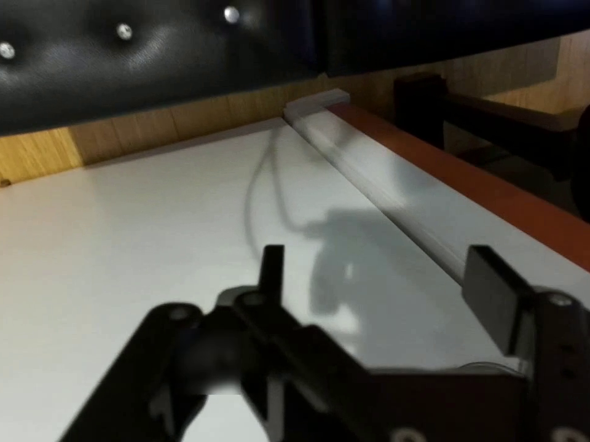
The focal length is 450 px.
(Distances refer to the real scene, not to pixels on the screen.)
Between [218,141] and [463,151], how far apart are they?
62.3cm

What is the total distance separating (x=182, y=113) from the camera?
3.479ft

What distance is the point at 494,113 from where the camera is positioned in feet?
2.806

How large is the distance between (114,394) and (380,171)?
57.9 cm

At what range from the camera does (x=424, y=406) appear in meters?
0.086

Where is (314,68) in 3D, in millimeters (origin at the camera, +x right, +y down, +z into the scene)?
(28, -223, 660)

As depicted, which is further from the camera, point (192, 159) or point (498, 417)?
point (192, 159)

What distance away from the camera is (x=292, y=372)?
0.090m

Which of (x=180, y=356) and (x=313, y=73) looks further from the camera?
(x=313, y=73)

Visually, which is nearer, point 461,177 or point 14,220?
point 461,177

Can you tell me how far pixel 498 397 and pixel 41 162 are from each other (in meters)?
1.132

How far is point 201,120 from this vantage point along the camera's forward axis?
3.536 feet

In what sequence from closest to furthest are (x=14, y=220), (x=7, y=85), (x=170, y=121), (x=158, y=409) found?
(x=158, y=409) < (x=7, y=85) < (x=14, y=220) < (x=170, y=121)

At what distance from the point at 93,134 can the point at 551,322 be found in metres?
1.079

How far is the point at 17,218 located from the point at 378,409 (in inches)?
36.58

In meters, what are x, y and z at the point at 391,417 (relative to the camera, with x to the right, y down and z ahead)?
(0.016, 0.032, 0.074)

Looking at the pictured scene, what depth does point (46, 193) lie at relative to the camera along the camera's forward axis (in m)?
0.940

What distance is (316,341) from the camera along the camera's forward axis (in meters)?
0.097

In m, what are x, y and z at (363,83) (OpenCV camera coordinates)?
(0.174, -0.351, 1.148)

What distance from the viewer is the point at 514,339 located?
0.440ft

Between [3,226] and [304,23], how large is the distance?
0.642m

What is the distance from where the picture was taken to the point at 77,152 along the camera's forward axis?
1.034 m

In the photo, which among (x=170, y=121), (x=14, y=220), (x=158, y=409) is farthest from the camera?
(x=170, y=121)
